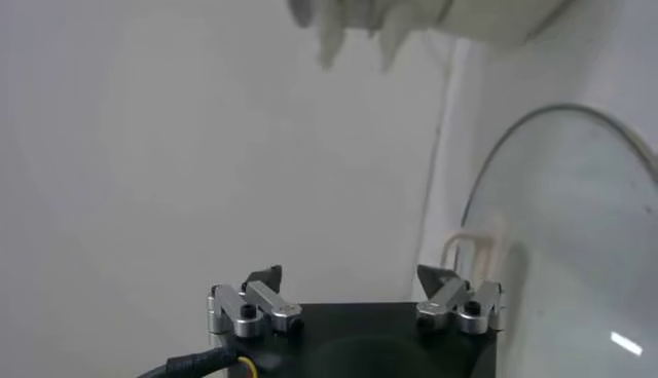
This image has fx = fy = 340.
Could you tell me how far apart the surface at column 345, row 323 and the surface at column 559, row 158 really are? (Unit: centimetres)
Approximately 19.8 centimetres.
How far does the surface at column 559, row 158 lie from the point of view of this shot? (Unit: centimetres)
Approximately 24.2 centimetres.
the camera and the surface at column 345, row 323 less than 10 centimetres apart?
No.
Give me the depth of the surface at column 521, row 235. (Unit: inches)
Approximately 10.9 inches.
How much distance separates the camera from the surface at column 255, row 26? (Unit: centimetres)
Approximately 60.7 centimetres.
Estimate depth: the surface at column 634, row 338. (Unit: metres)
Approximately 0.164 metres.
